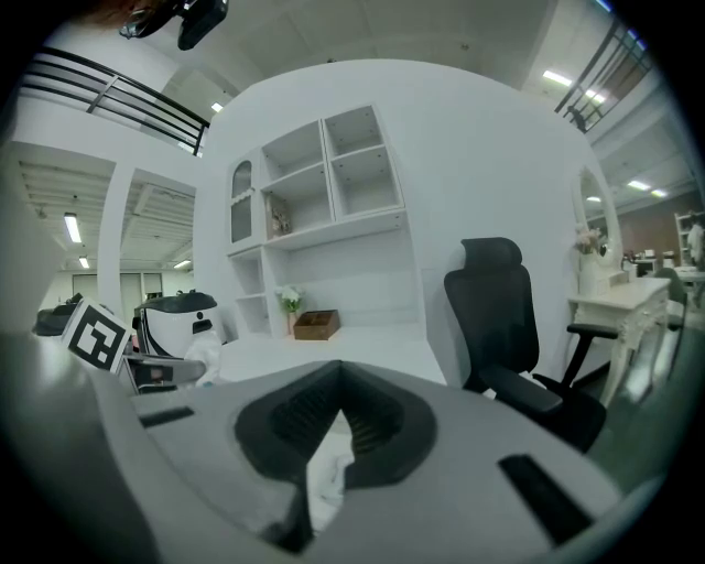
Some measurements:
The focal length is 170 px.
**Question:** depth from camera for the spot at pixel (300, 234)
A: 1511mm
B: 697mm
**Answer:** B

**Question:** 600mm: is the spot at pixel (421, 376) farther than that from the camera?
A: No
B: Yes
**Answer:** A

**Question:** Need the farther of the spot at pixel (197, 236) and the spot at pixel (242, 166) from the camera.
A: the spot at pixel (242, 166)
B: the spot at pixel (197, 236)
**Answer:** B

**Question:** What depth would a depth sensor at the camera report for the spot at pixel (301, 227)?
A: 946mm
B: 1808mm
**Answer:** A

**Question:** Find the distance between the spot at pixel (256, 344) and the camera.
A: 419mm
B: 740mm
**Answer:** B

**Question:** Is the spot at pixel (400, 173) more distant from the camera than 300mm?
A: Yes
B: No
**Answer:** A

